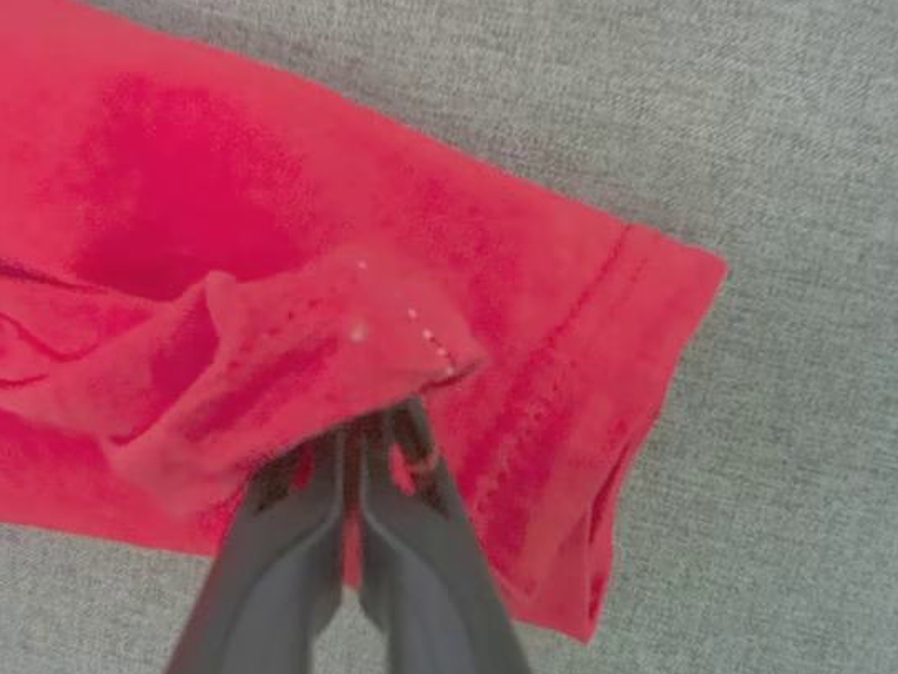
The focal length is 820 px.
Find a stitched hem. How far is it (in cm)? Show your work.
Location: (608, 377)
Opposite edges: (512, 397), (642, 444)
Size in pixels = √((642 - 512)² + (444 - 397)²) = 138 px
Real size ≈ 2.3 cm
Distance = focal length · real size / size in pixels = 820 · 2.3 / 138 = 13.7 cm
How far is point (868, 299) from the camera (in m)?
0.148
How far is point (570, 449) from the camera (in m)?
0.142
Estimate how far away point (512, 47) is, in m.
0.154
